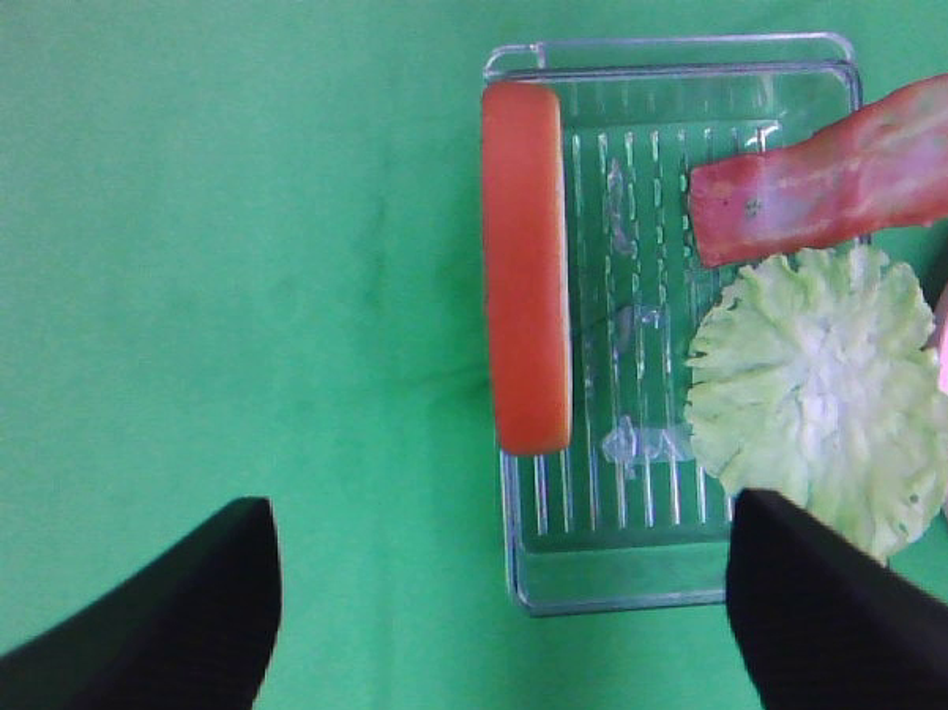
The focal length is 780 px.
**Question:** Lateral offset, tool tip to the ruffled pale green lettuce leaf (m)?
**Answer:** right by 0.13

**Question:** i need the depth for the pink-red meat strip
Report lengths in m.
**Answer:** 0.28

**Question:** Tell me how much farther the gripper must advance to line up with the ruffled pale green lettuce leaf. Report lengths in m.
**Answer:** 0.17

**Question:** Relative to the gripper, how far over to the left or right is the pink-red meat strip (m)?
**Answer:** right by 0.13

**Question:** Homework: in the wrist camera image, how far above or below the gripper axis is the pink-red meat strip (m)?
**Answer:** up by 0.03

